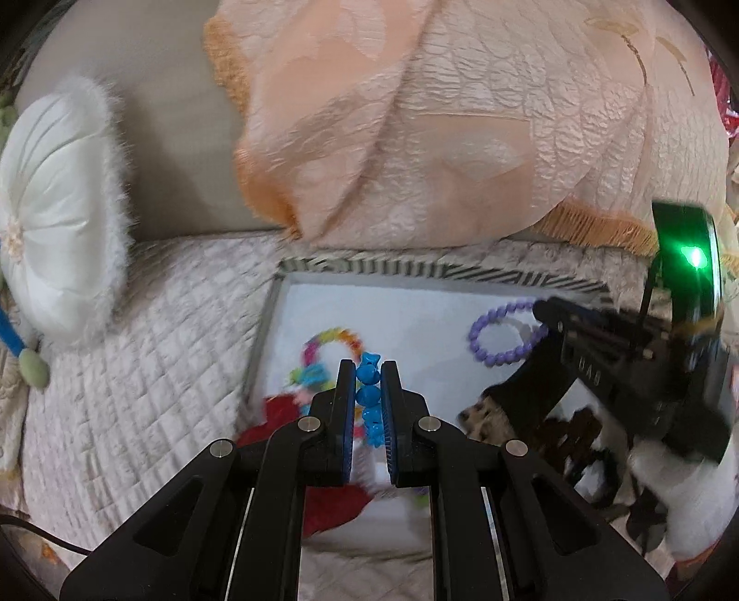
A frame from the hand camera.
Question: By what amount is the surface at (174, 153) deeper than the surface at (246, 409)?
A. 4 cm
B. 6 cm
Answer: B.

Question: Along the viewing direction, how far away is the surface at (183, 213)?
A. 33 cm
B. 17 cm
Answer: A.

Question: Need depth of the surface at (423, 253) from the camera.
A. 29 cm
B. 8 cm
C. 15 cm
Answer: A.

Question: Camera distance of the surface at (341, 502)?
A. 3 cm
B. 16 cm
C. 9 cm
D. 5 cm
Answer: B.

Question: Any idea how far the surface at (423, 253) is from the surface at (183, 213)?
A. 10 cm
B. 22 cm
C. 33 cm
D. 15 cm
Answer: C.

Question: I'd like the distance from the camera to the surface at (487, 179).
A. 40 cm
B. 71 cm
C. 22 cm
D. 12 cm
Answer: C.

Question: What distance is there between the surface at (246, 409) and the surface at (341, 502)?
A. 10 cm
B. 6 cm
C. 3 cm
Answer: A.

